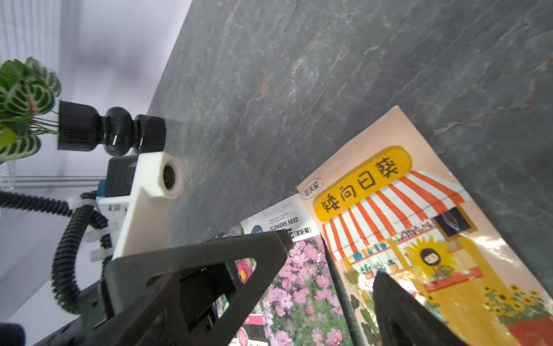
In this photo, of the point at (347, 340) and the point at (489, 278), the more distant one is the point at (347, 340).
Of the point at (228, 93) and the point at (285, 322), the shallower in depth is the point at (285, 322).
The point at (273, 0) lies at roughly 255 mm from the camera.
